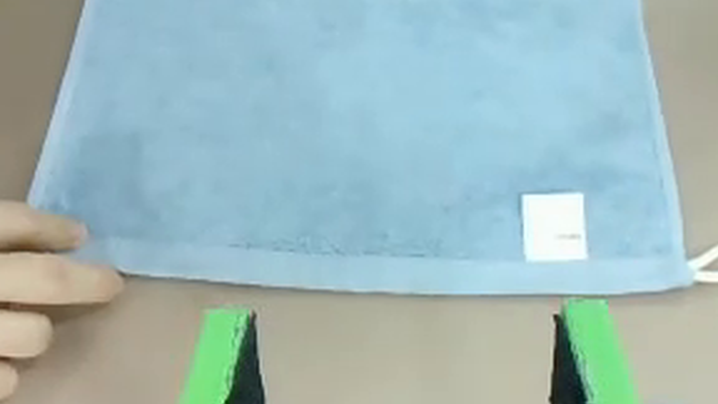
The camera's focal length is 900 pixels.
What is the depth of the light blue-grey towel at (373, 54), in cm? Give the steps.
Actual size ≈ 33.3 cm
Endpoints: (75, 40), (648, 68)
Apparent size = √((648 - 75)² + (68 - 40)²) = 574 px
Distance from the camera = focal length × actual size / apparent size = 900 × 33.3 / 574 = 52.2 cm
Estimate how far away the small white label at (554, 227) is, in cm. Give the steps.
Actual size ≈ 3.1 cm
Endpoints: (525, 229), (585, 225)
Apparent size = √((585 - 525)² + (229 - 225)²) = 60 px
Distance from the camera = focal length × actual size / apparent size = 900 × 3.1 / 60 = 46.5 cm
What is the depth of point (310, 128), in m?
0.477
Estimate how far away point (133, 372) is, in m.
0.402
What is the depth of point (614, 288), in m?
0.432
